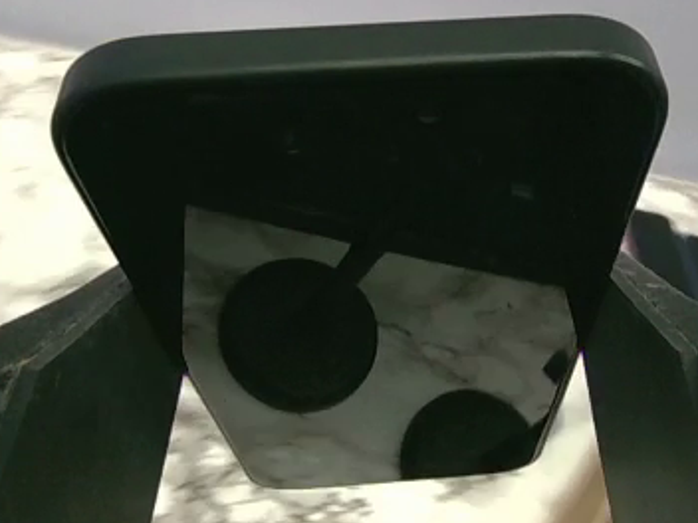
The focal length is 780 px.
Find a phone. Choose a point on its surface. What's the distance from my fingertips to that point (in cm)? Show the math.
Where the fingertips would meet: pixel (386, 256), depth ~ 14.9 cm
Phone: pixel (363, 218), depth ~ 10.8 cm
Ahead = object depth - fingertip depth = 10.8 - 14.9 = -4.1 cm
Right of the fingertips ~ -0.1 cm
Down from the fingertips ~ -1.0 cm
Total distance = sqrt(ahead**2 + right**2 + down**2) = sqrt((-4.1)**2 + (-0.1)**2 + (-1.0)**2) = 4.2 cm
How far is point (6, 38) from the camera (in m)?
0.610
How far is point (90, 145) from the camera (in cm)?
9.2
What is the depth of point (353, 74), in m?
0.089
